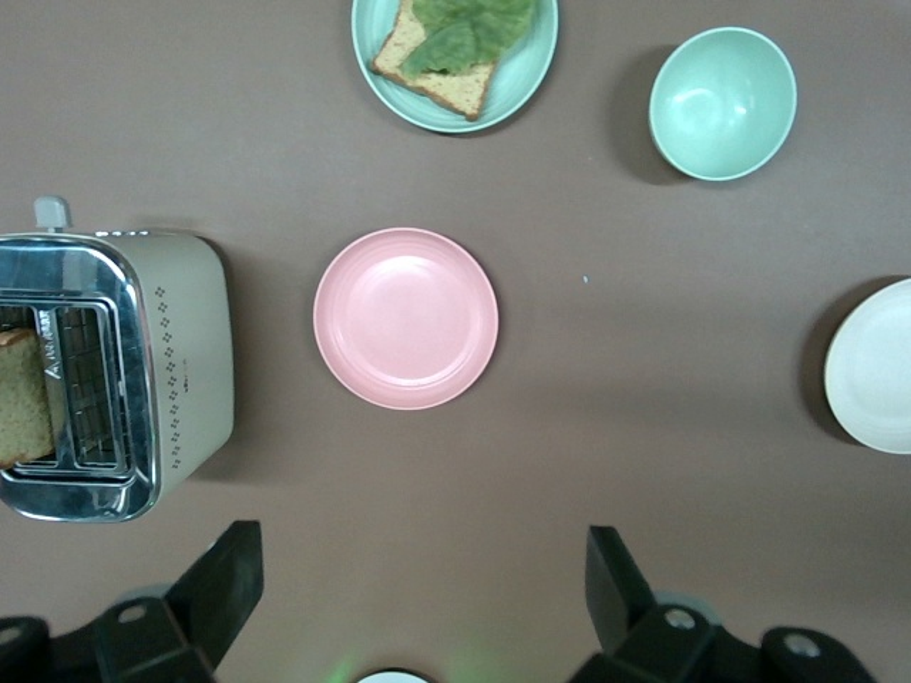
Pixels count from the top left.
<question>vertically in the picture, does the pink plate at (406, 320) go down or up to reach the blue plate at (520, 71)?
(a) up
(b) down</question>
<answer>a</answer>
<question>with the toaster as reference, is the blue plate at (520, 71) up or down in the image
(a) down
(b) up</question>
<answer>b</answer>
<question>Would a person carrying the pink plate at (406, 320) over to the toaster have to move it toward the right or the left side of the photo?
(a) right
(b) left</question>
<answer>b</answer>
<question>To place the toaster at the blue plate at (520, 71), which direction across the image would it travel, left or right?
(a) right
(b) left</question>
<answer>a</answer>
